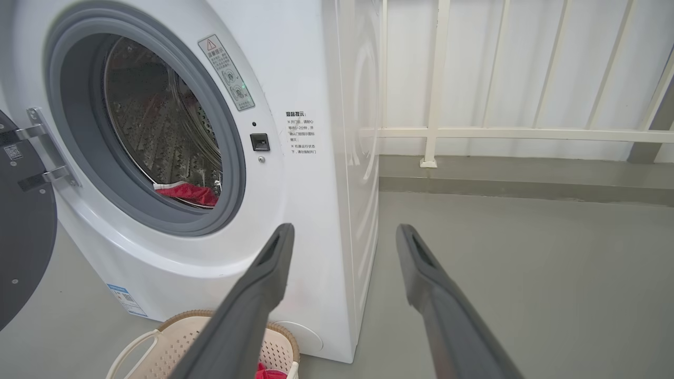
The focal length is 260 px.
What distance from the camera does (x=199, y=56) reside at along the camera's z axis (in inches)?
11.34

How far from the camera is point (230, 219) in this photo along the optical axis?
1.369ft

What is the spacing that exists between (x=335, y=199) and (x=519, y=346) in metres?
0.56

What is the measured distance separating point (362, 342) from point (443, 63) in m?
1.04

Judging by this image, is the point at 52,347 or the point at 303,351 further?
the point at 52,347

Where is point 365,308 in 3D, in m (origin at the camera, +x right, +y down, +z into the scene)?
(0.079, 0.254, 0.667)

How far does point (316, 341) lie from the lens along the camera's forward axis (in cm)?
50.5

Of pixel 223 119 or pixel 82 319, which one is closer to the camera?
pixel 223 119

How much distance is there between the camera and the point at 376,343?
0.58m

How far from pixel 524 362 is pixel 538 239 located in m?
0.49

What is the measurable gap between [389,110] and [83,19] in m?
1.12

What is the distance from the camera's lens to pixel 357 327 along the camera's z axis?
54.3 cm

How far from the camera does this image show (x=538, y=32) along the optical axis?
92.3 centimetres

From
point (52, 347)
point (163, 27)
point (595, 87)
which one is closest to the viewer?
point (163, 27)

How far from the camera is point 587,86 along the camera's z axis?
0.95 metres

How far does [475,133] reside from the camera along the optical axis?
1.14m

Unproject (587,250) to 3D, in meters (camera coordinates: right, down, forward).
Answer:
(0.784, 0.124, 0.766)

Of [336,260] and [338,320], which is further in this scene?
[338,320]

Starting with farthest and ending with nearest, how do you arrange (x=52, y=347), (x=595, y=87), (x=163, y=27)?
(x=595, y=87) > (x=52, y=347) > (x=163, y=27)

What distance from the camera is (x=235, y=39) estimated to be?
25.2 centimetres

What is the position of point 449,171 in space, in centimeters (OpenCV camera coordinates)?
(51.8, -17.7, 116.3)

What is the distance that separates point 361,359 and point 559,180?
41.45 inches

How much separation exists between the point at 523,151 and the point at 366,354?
121.3 centimetres
